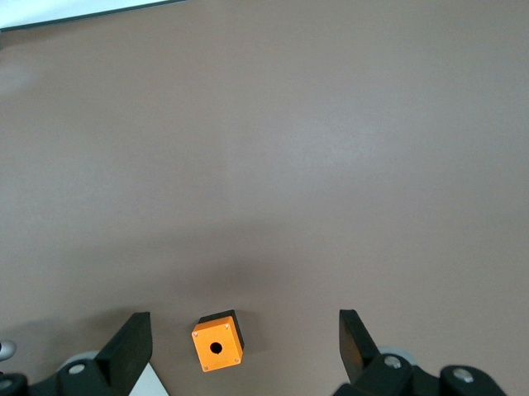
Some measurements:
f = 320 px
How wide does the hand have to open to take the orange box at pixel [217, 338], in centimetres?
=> 8.3cm
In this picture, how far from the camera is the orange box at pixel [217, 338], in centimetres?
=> 57.6cm
